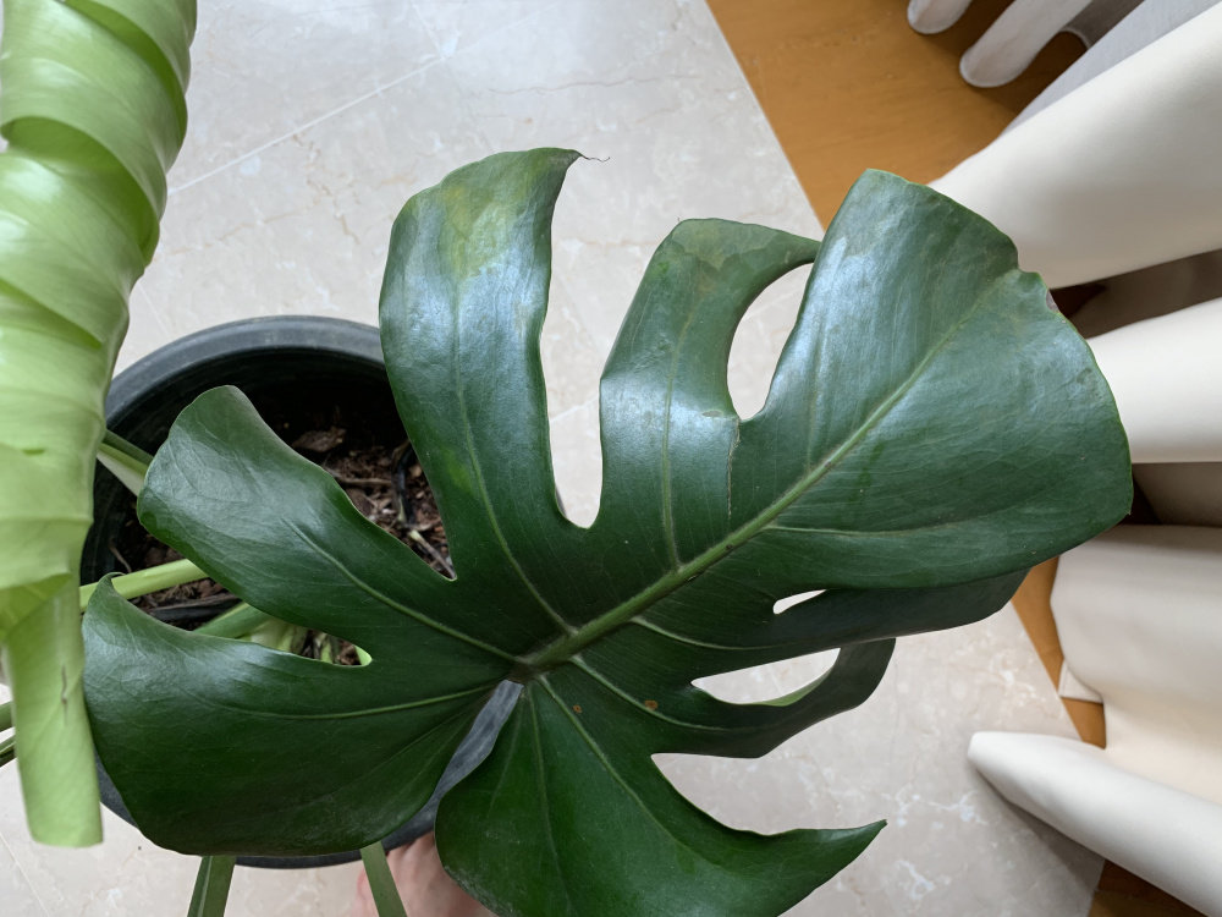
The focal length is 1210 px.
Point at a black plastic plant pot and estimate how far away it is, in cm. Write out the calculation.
Pixel: (262, 379)
Edge pixels: (218, 330), (394, 844)
Size in pixels = sqrt((394 - 218)^2 + (844 - 330)^2) = 543 px
Real size: about 29.6 cm
Distance = focal length * real size / size in pixels = 1210 * 29.6 / 543 = 66.0 cm
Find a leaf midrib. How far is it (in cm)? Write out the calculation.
Pixel: (738, 534)
Edge pixels: (533, 670), (991, 285)
Size in pixels = sqrt((991 - 533)^2 + (670 - 285)^2) = 598 px
Real size: about 24.6 cm
Distance = focal length * real size / size in pixels = 1210 * 24.6 / 598 = 49.8 cm
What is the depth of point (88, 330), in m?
0.42
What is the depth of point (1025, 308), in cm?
44.8
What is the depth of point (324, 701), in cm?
48.1
